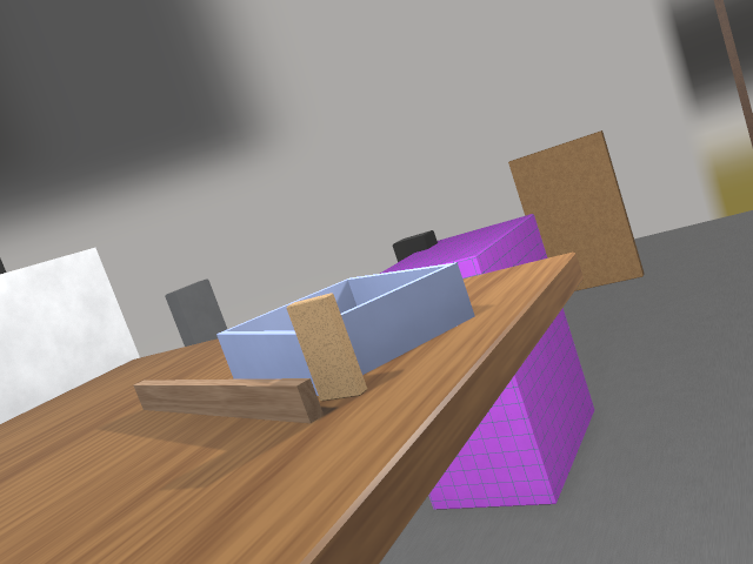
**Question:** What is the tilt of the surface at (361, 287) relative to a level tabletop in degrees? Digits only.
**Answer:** 90

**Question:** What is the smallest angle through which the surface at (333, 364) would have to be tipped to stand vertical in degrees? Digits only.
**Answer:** 0

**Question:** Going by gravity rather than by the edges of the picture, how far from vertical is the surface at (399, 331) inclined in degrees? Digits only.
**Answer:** 0

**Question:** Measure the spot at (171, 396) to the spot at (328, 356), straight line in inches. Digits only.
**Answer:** 7.4

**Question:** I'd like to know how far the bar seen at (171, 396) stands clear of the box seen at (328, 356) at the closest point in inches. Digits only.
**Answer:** 0.7

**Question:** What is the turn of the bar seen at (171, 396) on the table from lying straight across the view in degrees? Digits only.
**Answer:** 48

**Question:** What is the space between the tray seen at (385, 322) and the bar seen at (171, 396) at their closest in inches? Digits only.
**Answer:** 1.0

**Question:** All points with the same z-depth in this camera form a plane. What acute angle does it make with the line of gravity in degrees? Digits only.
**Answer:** 7

